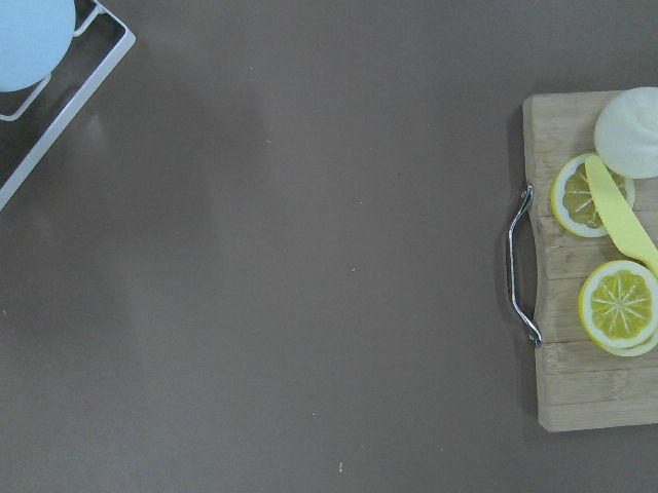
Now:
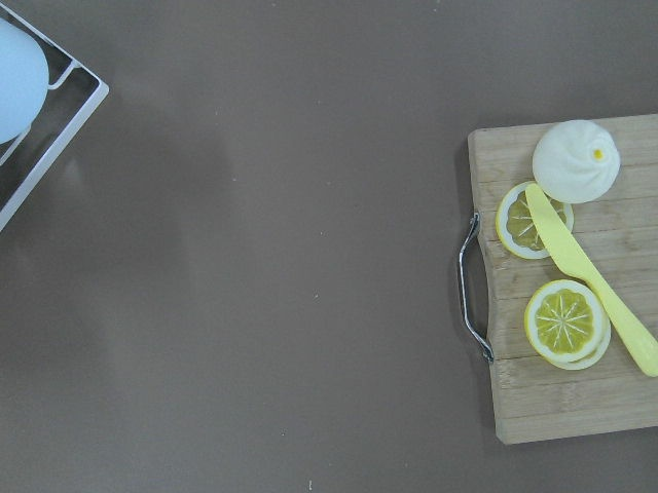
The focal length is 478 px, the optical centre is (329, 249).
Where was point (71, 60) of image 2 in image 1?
[96, 4]
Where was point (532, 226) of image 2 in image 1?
[590, 202]
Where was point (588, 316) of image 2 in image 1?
[647, 300]
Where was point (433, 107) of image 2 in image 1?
[486, 69]
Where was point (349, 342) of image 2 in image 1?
[386, 320]
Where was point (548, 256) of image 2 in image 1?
[606, 234]
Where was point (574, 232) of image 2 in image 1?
[635, 210]
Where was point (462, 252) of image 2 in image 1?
[512, 227]
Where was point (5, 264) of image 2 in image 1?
[21, 226]
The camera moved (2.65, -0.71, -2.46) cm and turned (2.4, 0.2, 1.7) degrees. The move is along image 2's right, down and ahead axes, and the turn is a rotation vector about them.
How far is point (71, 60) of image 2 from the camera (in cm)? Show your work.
Same point in image 1: (96, 4)
Lens distortion: small
With the camera's turn undone = (96, 4) rotated by (-2.4, -0.2, -1.7) degrees = (92, 35)
Shift in y = 35 - 60 = -25 px
Pixels from centre = 35 - 249 = -214 px
Depth = (focal length * move down - pixels from centre * move ahead) / shift = (478 * (-0.71) - (-214) * (-2.46)) / (-25) = (-339.38 - 526.44) / (-25) = -865.82 / (-25) = 34.6 cm
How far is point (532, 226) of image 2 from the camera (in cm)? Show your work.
Same point in image 1: (590, 202)
Lens distortion: small
With the camera's turn undone = (590, 202) rotated by (-2.4, -0.2, -1.7) degrees = (586, 215)
Shift in x = 586 - 532 = 54 px
Pixels from centre = 586 - 329 = 257 px
Depth = (focal length * move right - pixels from centre * move ahead) / shift = (478 * 2.65 - 257 * (-2.46)) / 54 = (1266.7 - (-632.22)) / 54 = 1898.92 / 54 = 35.2 cm
